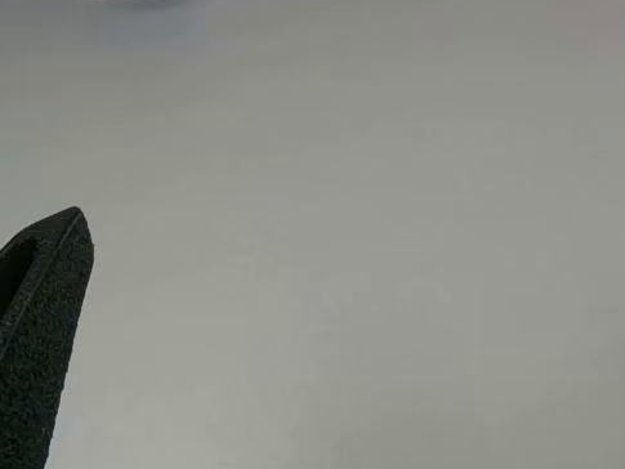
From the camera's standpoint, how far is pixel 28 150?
41.1cm

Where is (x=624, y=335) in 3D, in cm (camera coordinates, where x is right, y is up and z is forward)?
(10.5, -3.4, 27.3)

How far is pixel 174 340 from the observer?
300mm

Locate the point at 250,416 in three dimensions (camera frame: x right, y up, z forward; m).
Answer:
(-0.020, -0.059, 0.270)

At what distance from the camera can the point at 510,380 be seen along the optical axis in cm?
26.6

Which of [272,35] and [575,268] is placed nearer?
[575,268]

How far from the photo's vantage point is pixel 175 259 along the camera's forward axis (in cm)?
33.3

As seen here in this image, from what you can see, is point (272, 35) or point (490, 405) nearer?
point (490, 405)

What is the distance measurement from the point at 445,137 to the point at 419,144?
0.042 feet

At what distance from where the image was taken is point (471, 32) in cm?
44.4

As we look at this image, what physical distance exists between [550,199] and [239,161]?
0.139 metres

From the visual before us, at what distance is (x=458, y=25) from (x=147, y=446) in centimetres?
29.1

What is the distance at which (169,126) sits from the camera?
0.409 meters

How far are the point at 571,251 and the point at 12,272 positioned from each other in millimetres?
241

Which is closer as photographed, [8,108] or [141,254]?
[141,254]

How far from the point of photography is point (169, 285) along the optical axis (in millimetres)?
323

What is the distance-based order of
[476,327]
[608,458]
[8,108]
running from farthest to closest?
[8,108], [476,327], [608,458]

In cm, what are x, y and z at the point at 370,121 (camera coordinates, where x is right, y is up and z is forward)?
(2.8, 5.2, 39.0)

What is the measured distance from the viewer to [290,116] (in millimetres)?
403

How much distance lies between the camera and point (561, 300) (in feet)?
0.945

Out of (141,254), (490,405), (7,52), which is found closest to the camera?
(490,405)

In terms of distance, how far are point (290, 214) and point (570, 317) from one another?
0.401 feet

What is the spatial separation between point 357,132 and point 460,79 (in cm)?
6.4
